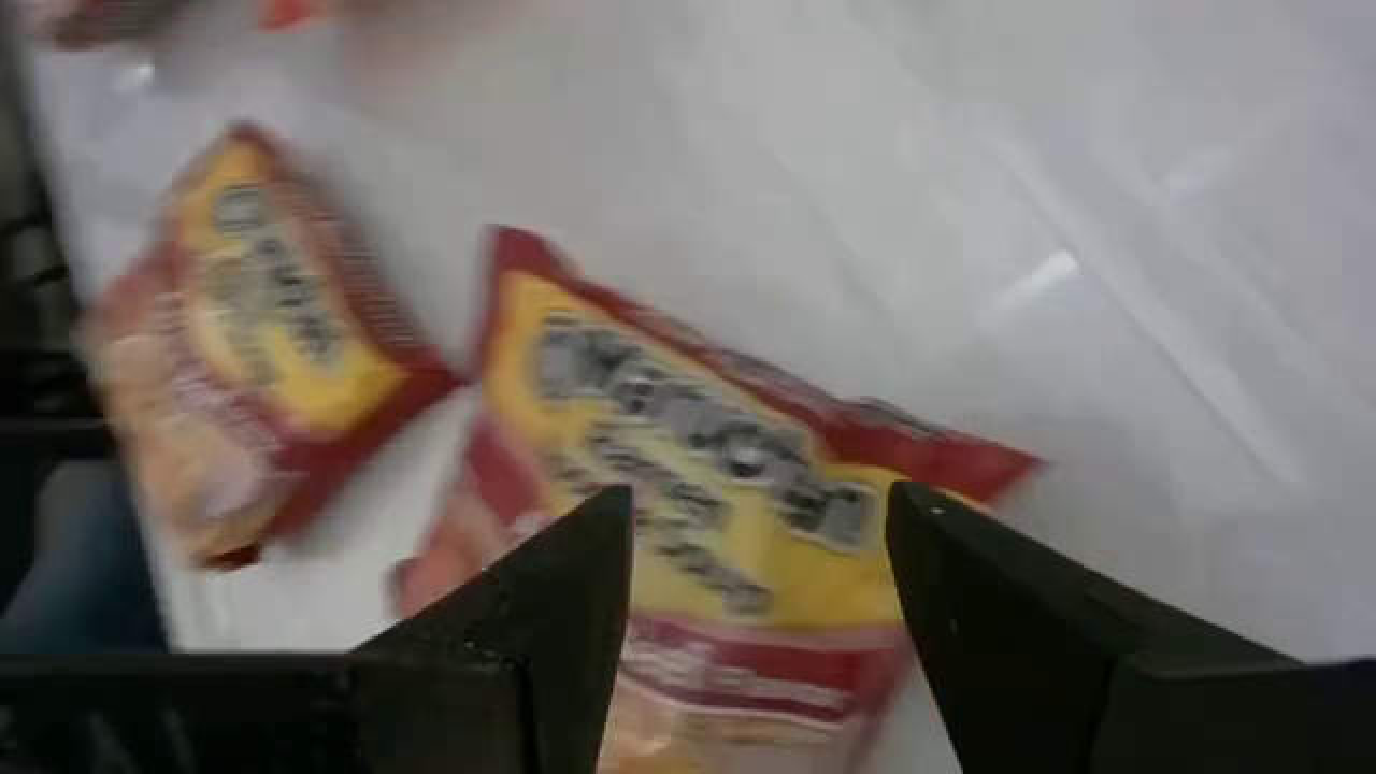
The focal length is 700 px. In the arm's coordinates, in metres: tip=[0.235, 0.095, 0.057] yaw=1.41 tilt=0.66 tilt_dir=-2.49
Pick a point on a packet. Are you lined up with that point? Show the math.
Packet: at (265, 366)
Going straight down, the gripper lands at: (819, 499)
Error right in the picture ≈ -0.183 m
Error up in the picture ≈ 0.035 m
Picture right, in the arm's axes = (cos(yaw), sin(yaw)) = (cos(1.41), sin(1.41)) = (0.160, 0.987)
Picture up, in the arm's axes = (-sin(yaw), cos(yaw)) = (-0.987, 0.160)
Move = error right × picture right + error up × picture up = -0.183 × (0.160, 0.987) + 0.035 × (-0.987, 0.160) = (-0.064, -0.175) m
New position = tip + move = (0.235, 0.095) + (-0.064, -0.175) = (0.171, -0.080) m
Distance to move = √((-0.064)² + (-0.175)²) = 0.186 m
Lined up (within 0.02 m)? 0.186 ≥ 0.02, so no
